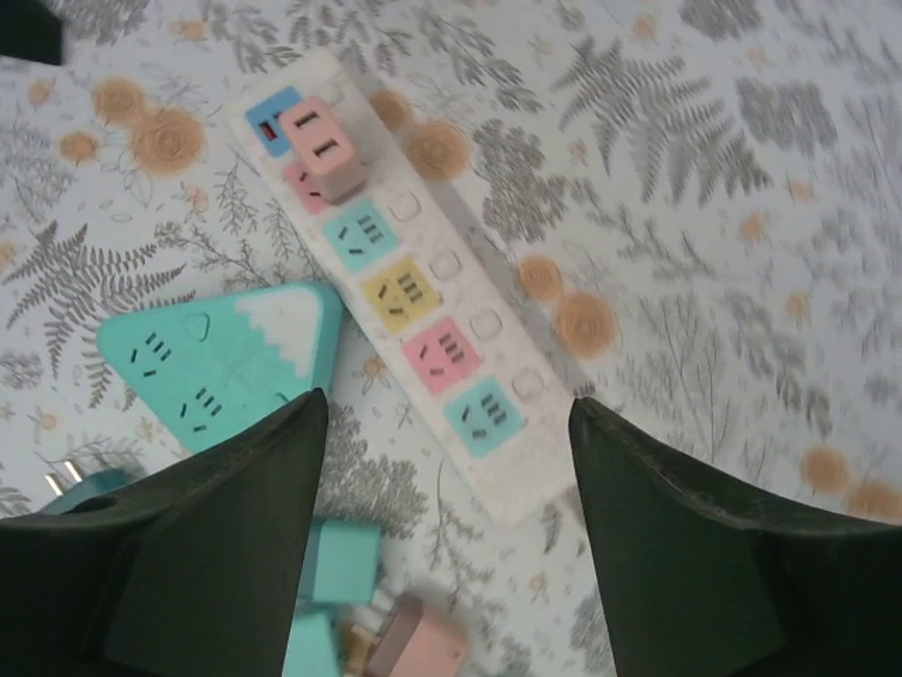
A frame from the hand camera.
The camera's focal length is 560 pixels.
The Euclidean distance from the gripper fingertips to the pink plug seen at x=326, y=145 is 186 millimeters.
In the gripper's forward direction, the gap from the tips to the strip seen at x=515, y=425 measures 82 millimeters.
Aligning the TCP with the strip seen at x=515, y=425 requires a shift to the right.
